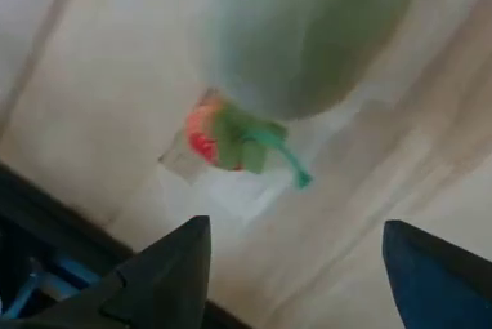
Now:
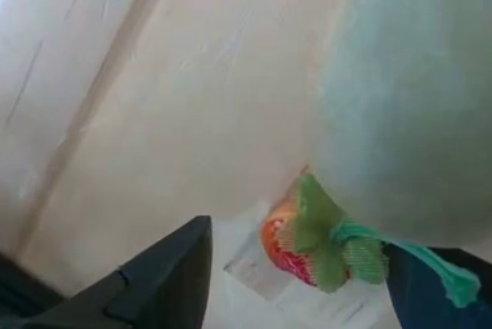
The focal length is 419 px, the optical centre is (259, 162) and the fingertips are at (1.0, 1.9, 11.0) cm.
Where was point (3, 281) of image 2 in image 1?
out of view
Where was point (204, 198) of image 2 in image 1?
[142, 103]
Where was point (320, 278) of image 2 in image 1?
[224, 161]
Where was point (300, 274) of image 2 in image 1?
[212, 159]
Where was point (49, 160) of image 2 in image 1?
[17, 70]
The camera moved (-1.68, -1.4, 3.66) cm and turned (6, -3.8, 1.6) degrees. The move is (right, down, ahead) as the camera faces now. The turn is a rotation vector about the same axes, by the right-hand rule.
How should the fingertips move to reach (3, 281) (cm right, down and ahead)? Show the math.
Match in image 1: out of view, so can't triangulate
Estimated depth ≈ 11.9 cm
Right of the camera = (x − centre x) × depth / focal length = (3 − 259) × 11.9 / 419 = -7.3 cm
Down from the camera = (y − centre y) × depth / focal length = (281 − 162) × 11.9 / 419 = 3.4 cm
From the fingertips = (right, down, depth) − fingertips = (-7.3, 3.4, 11.9) − (1.0, 1.9, 11.0) = (-8.3, 1.5, 0.9) cm
Is that point where the fingertips would close? no
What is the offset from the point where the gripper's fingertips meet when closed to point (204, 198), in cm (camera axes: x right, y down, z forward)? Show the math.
Match in image 1: (142, 103)
Lens distortion: small
Corrected for the turn = (142, 103) rotated by (-6, 3.8, -1.6) degrees = (171, 151)
Shift in y = 151 − 198 = -47 px
Pixels from centre = 151 − 162 = -11 px
Depth = (focal length × move down − pixels from centre × move ahead) / shift = (419 × (-1.4) − (-11) × 3.66) / (-47) = (-586.6 − (-40.26)) / (-47) = -546.34 / (-47) = 11.6 cm
Right of the camera = (x − centre x) × depth / focal length = (204 − 259) × 11.6 / 419 = -1.5 cm
Down from the camera = (y − centre y) × depth / focal length = (198 − 162) × 11.6 / 419 = 1.0 cm
From the fingertips = (right, down, depth) − fingertips = (-1.5, 1.0, 11.6) − (1.0, 1.9, 11.0) = (-2.5, -0.9, 0.6) cm
Is that point where the fingertips would close? maybe
